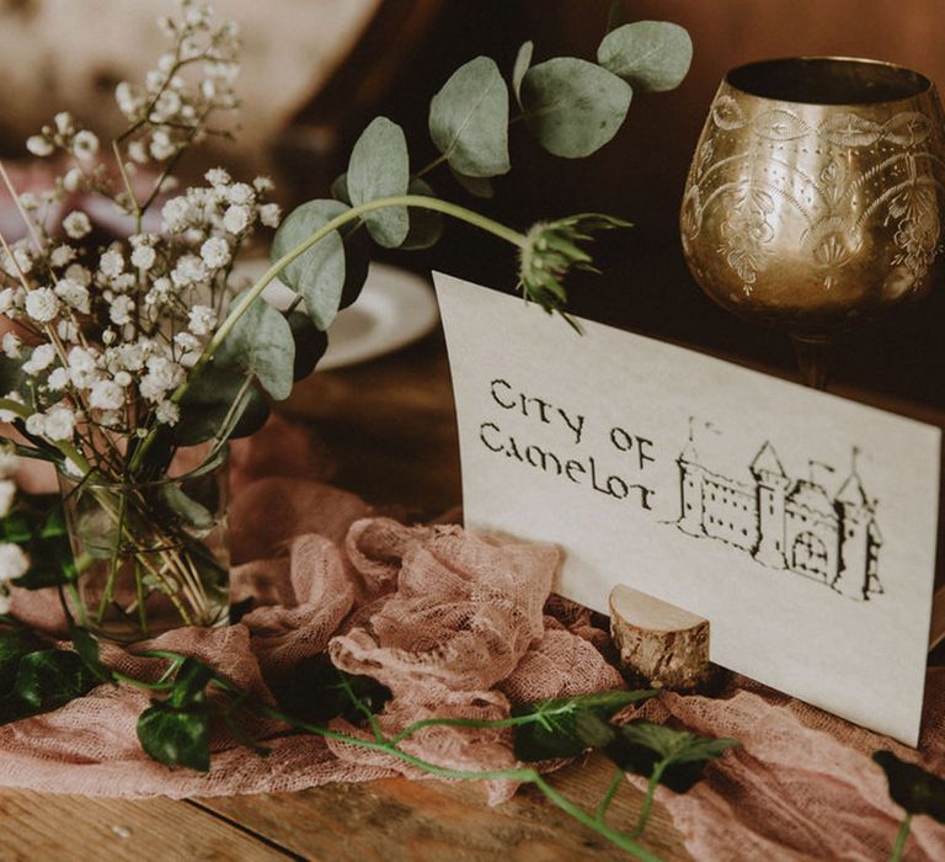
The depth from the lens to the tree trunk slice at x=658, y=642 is 689 mm.
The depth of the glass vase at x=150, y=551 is 715 mm.
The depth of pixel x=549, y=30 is 1018 mm.
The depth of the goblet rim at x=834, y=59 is 715 mm.
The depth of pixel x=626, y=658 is 700 mm.
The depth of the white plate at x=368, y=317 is 1051 mm.
